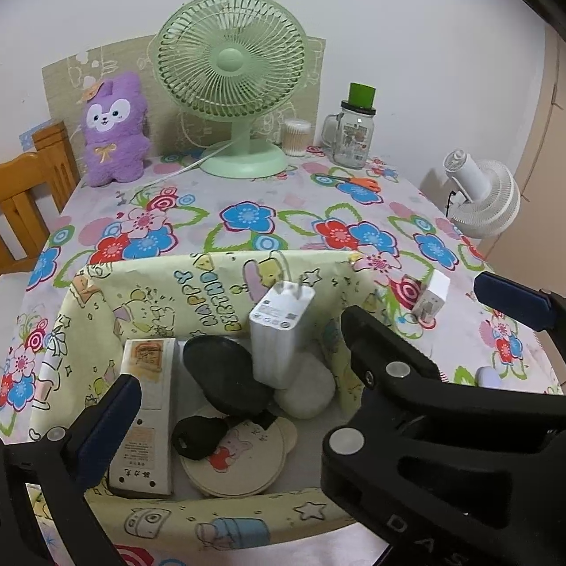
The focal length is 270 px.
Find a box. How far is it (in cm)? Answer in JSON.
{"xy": [167, 296], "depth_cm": 18.2}
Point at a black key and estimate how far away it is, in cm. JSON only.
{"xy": [198, 438], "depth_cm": 16.2}
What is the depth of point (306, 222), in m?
0.36
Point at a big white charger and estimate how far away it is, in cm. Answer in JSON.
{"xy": [282, 340], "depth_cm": 15.1}
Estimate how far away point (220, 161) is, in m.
0.44
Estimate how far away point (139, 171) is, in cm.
44.2
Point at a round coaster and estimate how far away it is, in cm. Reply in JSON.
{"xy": [242, 464], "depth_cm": 15.8}
